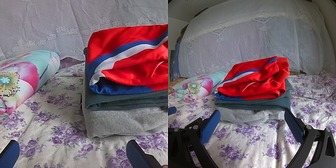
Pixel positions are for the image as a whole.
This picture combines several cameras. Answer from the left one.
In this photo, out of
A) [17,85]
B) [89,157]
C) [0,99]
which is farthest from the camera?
[17,85]

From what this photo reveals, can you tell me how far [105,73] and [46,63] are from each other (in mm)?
362

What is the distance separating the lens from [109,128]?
20.3 centimetres

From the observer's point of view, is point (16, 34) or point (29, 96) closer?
point (29, 96)

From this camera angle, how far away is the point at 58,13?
57.3 centimetres

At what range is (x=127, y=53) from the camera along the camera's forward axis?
221 millimetres

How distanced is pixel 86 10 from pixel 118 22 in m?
0.16

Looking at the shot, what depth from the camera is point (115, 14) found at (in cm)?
52.9

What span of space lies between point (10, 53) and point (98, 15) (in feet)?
1.68

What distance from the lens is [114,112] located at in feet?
0.69

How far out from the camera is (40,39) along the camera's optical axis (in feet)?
2.04

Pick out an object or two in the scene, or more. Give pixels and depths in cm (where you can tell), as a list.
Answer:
- folded floral quilt (4, 85): 28.3 cm
- folded dark green garment (143, 97): 20.2 cm
- white lace cover (73, 9)

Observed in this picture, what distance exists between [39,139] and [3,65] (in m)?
0.38

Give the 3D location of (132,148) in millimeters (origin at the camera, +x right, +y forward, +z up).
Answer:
(41, 92, -51)

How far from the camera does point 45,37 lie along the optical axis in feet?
2.03

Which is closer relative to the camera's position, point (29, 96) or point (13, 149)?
point (13, 149)

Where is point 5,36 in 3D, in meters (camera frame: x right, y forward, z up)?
(-0.434, 0.610, 0.291)

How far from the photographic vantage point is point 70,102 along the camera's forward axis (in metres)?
0.35
